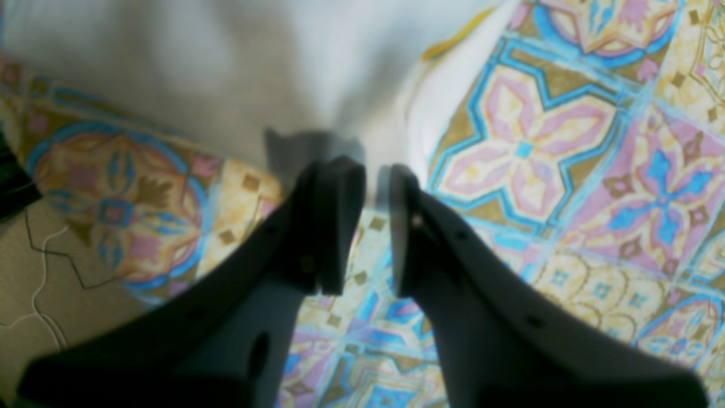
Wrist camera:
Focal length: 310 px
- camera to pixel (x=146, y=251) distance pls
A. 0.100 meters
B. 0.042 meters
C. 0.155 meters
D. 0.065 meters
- C
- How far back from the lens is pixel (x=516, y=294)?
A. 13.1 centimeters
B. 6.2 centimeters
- B
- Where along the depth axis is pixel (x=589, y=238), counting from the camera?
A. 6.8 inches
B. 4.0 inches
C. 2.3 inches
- A
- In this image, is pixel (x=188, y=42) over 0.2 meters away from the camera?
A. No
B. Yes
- A
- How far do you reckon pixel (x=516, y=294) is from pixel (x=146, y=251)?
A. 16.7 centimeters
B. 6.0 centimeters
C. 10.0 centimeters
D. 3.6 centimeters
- A
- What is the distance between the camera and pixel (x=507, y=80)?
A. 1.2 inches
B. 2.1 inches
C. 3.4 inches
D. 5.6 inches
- D
